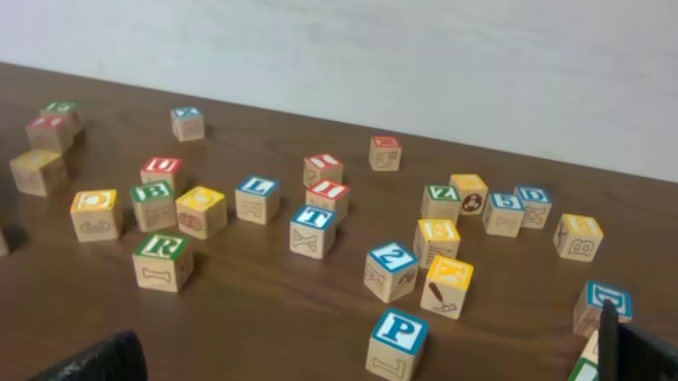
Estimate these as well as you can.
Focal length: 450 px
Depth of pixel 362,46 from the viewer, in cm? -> 58.3 centimeters
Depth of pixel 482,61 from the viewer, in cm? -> 55.3 centimeters
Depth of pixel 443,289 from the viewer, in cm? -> 32.0 centimeters
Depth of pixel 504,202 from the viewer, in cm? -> 41.6 centimeters
